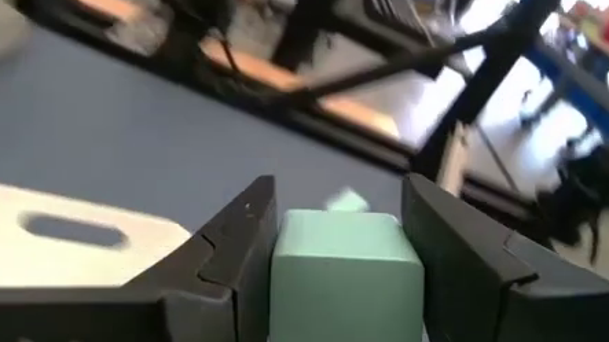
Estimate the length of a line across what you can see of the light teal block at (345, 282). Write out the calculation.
True span ~ 2.8 cm
Edges: (270, 282), (424, 282)
Span in the image = 424 - 270 = 154 px
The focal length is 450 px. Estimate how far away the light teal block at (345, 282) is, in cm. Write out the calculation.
Distance = focal length * true span / span in the image = 450 * 2.8 / 154 = 8.2 cm
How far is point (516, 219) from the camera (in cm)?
63.1
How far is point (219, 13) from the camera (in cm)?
53.5
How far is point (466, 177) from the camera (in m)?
0.66
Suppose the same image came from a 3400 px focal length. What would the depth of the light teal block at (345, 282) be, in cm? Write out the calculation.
Distance = focal length * true span / span in the image = 3400 * 2.8 / 154 = 61.8 cm
